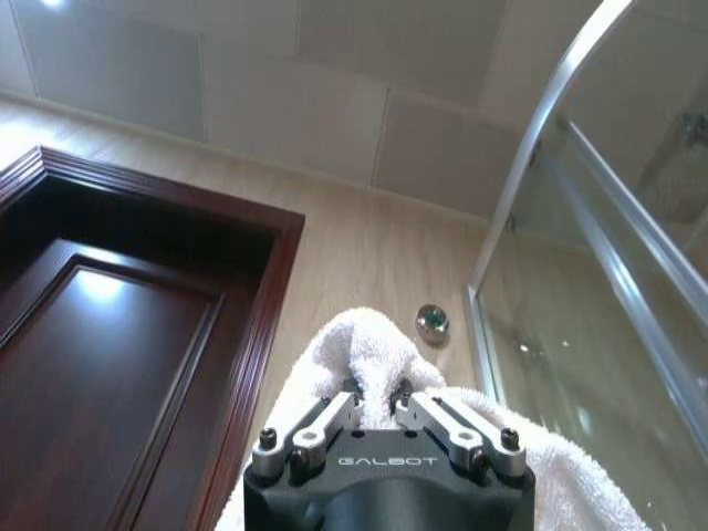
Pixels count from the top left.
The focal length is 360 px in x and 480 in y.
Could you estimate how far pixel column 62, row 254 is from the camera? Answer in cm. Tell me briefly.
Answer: That's 103.1 cm.
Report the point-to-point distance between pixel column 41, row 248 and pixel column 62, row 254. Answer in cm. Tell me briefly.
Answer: I get 6.0 cm.
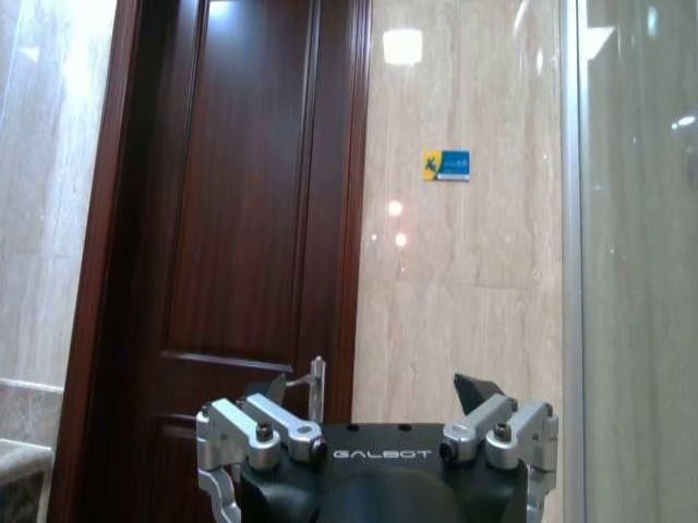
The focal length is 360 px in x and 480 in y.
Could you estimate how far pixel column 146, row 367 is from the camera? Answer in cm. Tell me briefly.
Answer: That's 108.4 cm.
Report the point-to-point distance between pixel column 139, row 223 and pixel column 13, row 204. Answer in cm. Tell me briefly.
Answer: I get 37.6 cm.
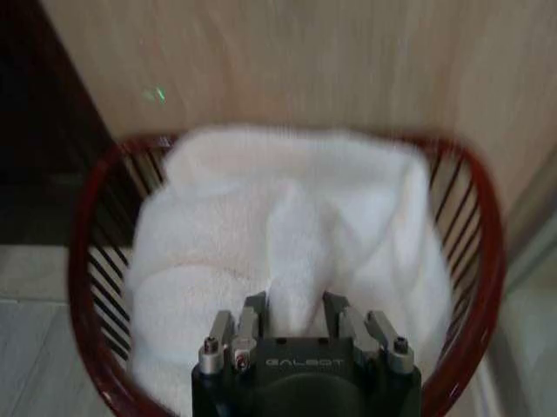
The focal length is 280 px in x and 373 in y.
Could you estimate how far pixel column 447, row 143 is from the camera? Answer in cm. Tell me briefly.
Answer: That's 28.8 cm.
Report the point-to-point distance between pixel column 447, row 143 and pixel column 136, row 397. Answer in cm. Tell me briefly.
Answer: I get 32.4 cm.
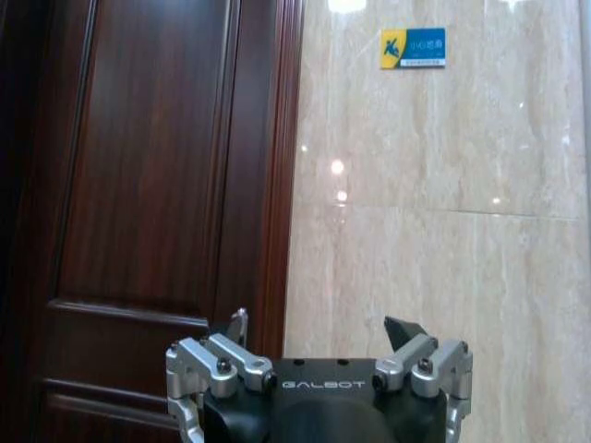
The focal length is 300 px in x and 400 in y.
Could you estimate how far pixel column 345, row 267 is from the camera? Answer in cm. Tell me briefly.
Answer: That's 55.1 cm.
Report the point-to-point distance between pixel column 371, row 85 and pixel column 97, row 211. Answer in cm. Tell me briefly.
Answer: I get 70.4 cm.
